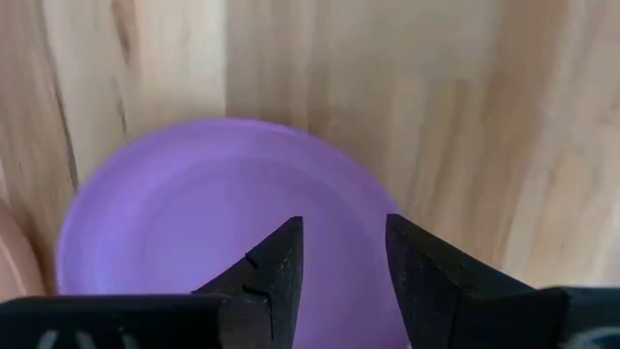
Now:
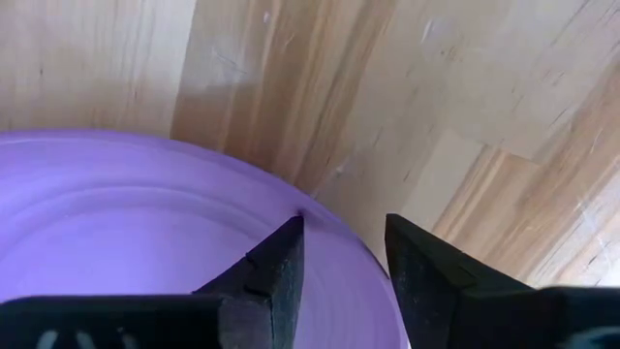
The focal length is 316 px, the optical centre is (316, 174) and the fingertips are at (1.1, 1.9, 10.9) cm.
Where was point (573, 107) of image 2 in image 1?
[491, 34]
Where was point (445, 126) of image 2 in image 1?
[395, 75]
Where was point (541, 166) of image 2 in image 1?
[485, 85]
